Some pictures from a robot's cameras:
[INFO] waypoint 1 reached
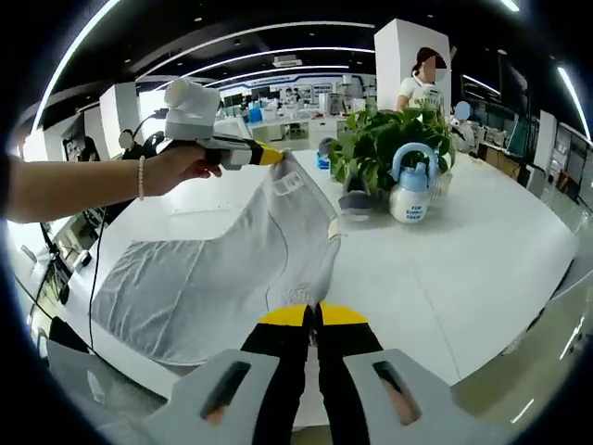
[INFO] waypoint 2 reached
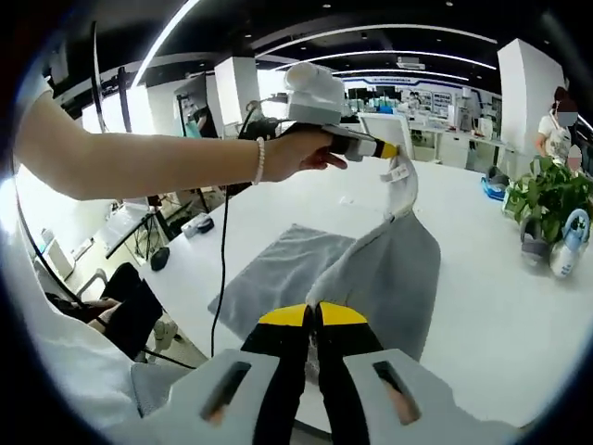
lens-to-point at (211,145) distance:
176 millimetres.
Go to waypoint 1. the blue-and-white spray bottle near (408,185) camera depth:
427 millimetres.
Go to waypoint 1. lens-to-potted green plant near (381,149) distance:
432 millimetres.
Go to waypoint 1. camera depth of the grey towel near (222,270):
391 millimetres.
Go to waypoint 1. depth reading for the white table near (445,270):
337 millimetres.
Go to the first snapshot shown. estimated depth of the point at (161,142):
194 millimetres.
